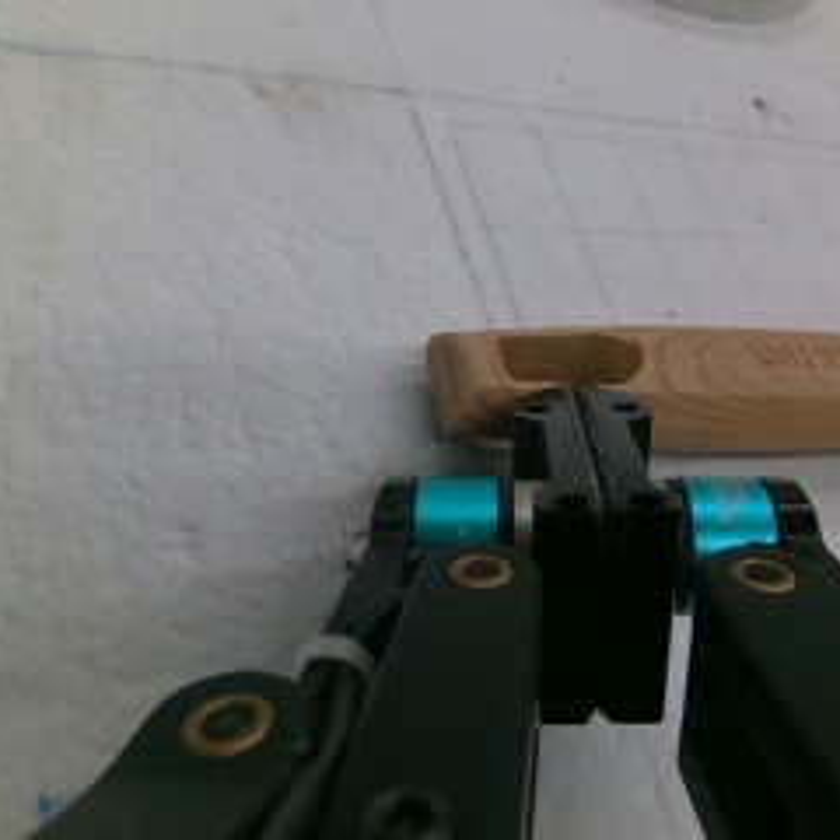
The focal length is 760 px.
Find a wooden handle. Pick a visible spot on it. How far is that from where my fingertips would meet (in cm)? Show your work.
Where the fingertips would meet: pixel (565, 470), depth ~ 11.4 cm
Wooden handle: pixel (743, 390), depth ~ 10.6 cm
Ahead = object depth - fingertip depth = 10.6 - 11.4 = -0.8 cm
Right of the fingertips ~ 2.4 cm
Down from the fingertips ~ -1.2 cm
Straight-line distance = sqrt(ahead**2 + right**2 + down**2) = sqrt((-0.8)**2 + 2.4**2 + (-1.2)**2) = 2.8 cm
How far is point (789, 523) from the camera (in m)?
0.08
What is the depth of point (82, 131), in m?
0.11
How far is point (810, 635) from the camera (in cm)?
6.1
